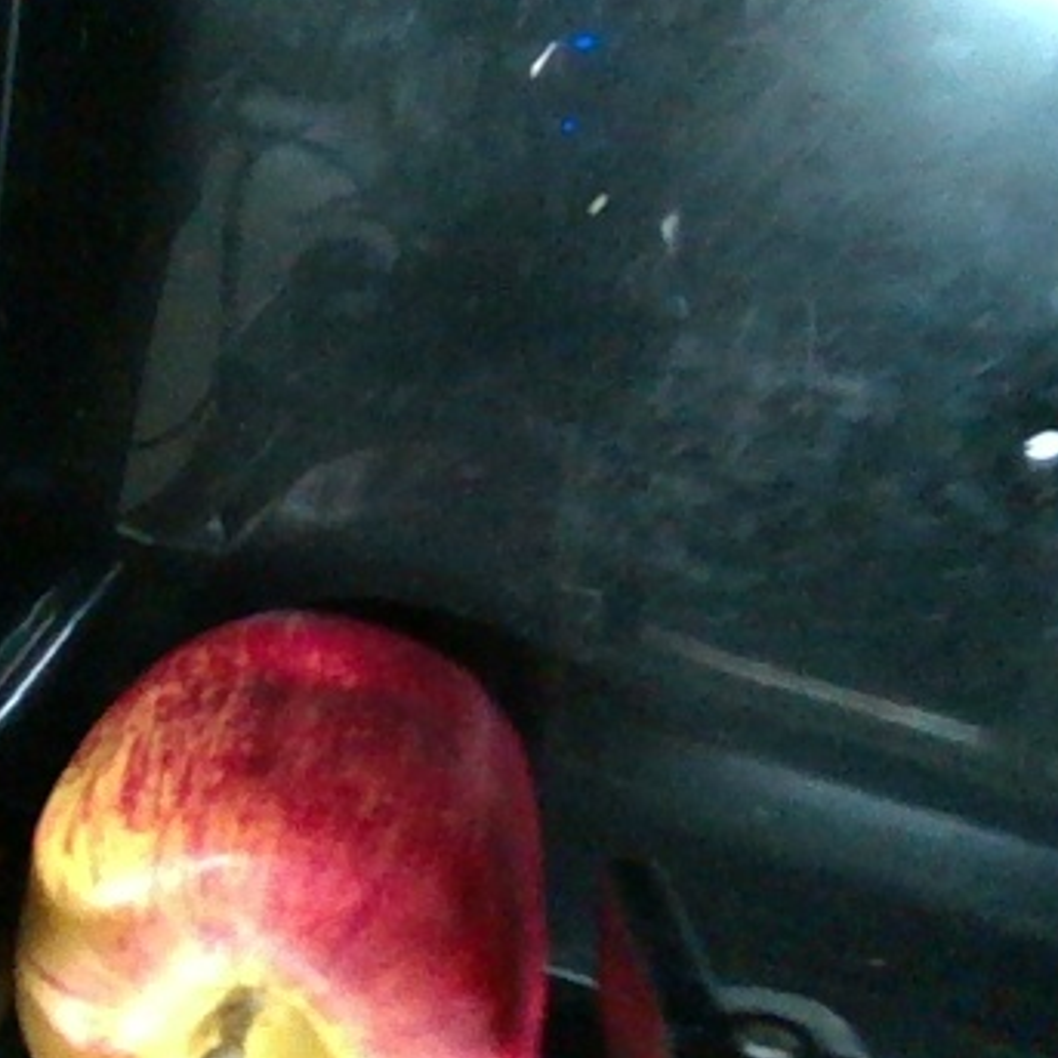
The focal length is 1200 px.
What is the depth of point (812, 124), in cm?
14.8
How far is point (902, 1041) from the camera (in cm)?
19.6
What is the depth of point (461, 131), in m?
0.157
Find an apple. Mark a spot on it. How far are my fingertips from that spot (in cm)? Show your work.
Where the fingertips would meet: at (298, 937), depth ≈ 16.4 cm
Apple: at (272, 917), depth ≈ 13.4 cm
Ahead = object depth - fingertip depth = 13.4 - 16.4 = -3.0 cm
Right of the fingertips ≈ -0.1 cm
Down from the fingertips ≈ -1.4 cm
Straight-line distance = √(ahead² + right² + down²) = √((-3.0)² + (-0.1)² + (-1.4)²) = 3.3 cm
